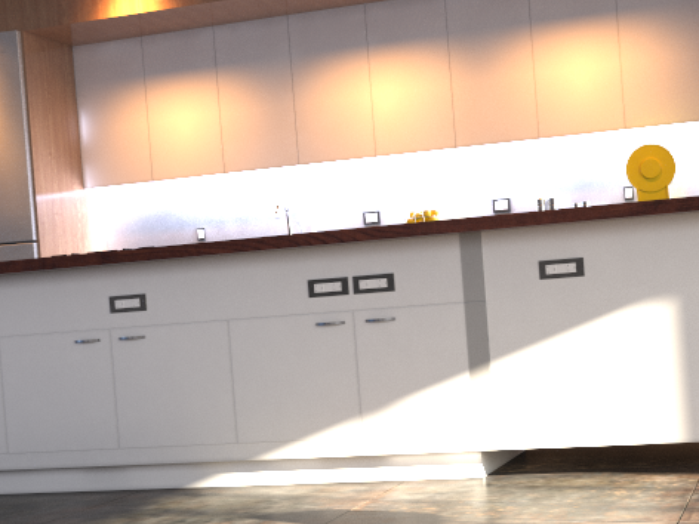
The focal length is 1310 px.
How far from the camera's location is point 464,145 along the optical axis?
7551mm

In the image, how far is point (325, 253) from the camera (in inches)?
197

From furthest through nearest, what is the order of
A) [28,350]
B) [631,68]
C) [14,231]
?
[14,231] → [631,68] → [28,350]

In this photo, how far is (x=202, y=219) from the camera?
8.35 meters

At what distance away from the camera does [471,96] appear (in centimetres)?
754

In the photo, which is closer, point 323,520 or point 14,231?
point 323,520

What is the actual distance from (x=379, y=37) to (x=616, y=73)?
1405mm

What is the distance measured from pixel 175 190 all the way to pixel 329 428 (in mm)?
3746

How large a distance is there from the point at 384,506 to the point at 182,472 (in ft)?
3.95

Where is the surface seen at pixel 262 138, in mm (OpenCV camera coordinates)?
(-519, -741, 7965)

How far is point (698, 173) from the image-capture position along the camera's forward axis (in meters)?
7.35

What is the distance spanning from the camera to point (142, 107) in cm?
823

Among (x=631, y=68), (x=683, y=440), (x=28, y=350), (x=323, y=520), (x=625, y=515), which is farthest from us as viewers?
(x=631, y=68)

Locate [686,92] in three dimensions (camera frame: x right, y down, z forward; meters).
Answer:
(1.84, -0.93, 7.14)

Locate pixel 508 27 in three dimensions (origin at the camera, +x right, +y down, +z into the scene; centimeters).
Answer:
(90, -133, 747)

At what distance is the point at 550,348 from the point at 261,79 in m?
3.77

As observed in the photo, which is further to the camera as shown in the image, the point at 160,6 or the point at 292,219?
the point at 292,219

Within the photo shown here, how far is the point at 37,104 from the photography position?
26.1ft

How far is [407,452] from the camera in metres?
4.88

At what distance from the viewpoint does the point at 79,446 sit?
534 cm

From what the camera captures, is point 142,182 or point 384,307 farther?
point 142,182

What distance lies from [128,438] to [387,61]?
327cm

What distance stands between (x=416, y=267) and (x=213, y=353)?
2.93 feet
